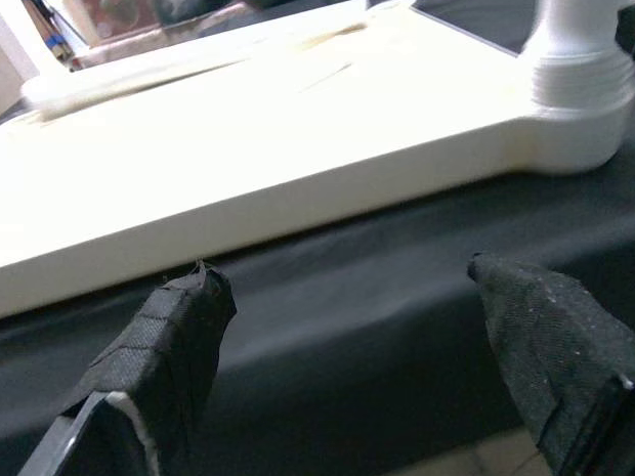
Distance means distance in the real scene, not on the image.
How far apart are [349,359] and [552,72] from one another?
0.457ft

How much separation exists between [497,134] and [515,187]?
0.086 feet

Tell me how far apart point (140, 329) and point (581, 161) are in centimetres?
19.2

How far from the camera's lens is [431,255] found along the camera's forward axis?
0.171m

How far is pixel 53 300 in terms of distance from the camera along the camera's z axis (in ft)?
0.651

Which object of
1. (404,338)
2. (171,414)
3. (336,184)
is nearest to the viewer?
(171,414)

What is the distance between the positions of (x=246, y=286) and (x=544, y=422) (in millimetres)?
130

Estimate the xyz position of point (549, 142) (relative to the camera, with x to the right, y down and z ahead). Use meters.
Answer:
(0.102, -0.042, 0.181)

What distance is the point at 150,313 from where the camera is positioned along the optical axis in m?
0.076

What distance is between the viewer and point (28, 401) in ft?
0.534

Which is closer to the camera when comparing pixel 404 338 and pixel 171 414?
pixel 171 414

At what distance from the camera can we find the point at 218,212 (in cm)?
19.2

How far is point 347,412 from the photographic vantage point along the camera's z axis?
16.5 centimetres

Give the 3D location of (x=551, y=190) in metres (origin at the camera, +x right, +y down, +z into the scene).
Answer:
(0.104, -0.021, 0.184)

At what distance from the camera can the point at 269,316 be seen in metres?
0.166

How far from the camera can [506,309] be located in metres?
0.088

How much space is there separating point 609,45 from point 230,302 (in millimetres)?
171

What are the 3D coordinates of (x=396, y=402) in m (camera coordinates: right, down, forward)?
(0.032, 0.066, 0.166)

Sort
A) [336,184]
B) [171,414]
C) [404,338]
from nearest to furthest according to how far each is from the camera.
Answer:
[171,414] < [404,338] < [336,184]

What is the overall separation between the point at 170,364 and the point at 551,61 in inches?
6.98

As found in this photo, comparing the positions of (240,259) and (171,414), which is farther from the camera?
(240,259)

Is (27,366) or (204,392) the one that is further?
(27,366)

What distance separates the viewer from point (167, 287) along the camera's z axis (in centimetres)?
8.8
